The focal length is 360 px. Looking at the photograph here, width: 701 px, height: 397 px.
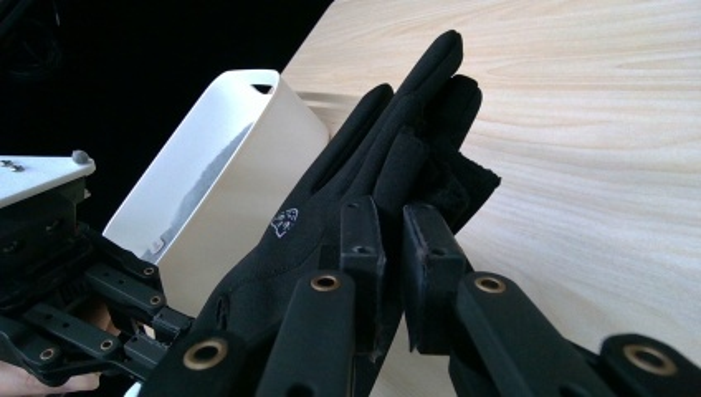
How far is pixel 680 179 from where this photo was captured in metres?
0.196

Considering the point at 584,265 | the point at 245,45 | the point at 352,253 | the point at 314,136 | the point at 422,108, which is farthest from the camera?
the point at 245,45

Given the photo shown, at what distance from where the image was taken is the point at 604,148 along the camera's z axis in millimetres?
229

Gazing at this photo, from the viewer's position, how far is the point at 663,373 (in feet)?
0.162

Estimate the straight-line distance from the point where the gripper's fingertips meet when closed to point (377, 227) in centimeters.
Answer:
2.6

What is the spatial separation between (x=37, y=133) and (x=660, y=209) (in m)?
1.161

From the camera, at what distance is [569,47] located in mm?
284

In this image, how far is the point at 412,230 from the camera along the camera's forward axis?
85mm

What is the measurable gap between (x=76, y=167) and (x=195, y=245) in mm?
166

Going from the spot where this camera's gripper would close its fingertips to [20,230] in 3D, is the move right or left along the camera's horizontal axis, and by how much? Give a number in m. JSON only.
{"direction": "left", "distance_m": 0.165}

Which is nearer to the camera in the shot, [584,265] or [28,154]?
[584,265]

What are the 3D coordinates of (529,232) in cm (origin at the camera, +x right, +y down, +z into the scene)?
(11.6, 2.2, 23.2)

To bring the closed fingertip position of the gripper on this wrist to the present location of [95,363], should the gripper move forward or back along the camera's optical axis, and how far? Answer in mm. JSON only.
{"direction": "forward", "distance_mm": 54}

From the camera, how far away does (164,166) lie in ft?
1.573

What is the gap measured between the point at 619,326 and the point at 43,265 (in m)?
0.301

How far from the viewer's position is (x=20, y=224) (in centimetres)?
16.9

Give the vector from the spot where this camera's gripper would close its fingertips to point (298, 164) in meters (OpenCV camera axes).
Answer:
(-0.065, -0.043, 0.277)

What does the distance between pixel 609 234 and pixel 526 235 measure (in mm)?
44

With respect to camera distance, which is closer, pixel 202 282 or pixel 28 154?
pixel 202 282

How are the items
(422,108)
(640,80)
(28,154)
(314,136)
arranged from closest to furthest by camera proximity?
(422,108) < (640,80) < (314,136) < (28,154)

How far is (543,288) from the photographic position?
8.30 inches

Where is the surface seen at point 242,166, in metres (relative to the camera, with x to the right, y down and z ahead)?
(-0.102, -0.030, 0.340)

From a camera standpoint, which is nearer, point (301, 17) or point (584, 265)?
point (584, 265)

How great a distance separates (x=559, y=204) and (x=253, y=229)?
10.85 inches

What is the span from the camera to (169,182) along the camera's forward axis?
487mm

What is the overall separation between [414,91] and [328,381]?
96 mm

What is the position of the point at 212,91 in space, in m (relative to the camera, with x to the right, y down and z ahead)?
(-0.188, -0.146, 0.490)
